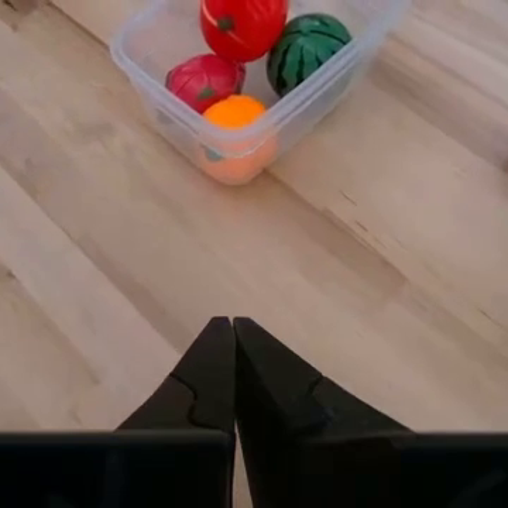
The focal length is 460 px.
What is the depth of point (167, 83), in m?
0.32
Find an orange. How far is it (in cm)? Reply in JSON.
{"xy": [236, 112], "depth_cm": 29.5}
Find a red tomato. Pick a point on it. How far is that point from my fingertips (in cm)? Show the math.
Where the fingertips would meet: at (239, 335), depth ≈ 10.9 cm
Red tomato: at (243, 23), depth ≈ 29.3 cm
Forward = object depth - fingertip depth = 29.3 - 10.9 = 18.4 cm
Right of the fingertips ≈ 2.1 cm
Down from the fingertips ≈ -17.0 cm
Total distance = √(forward² + right² + down²) = √(18.4² + 2.1² + (-17.0)²) = 25.1 cm
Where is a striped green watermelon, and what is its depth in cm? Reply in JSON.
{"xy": [315, 35], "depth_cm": 30.0}
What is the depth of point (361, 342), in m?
0.28
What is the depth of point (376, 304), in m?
0.29
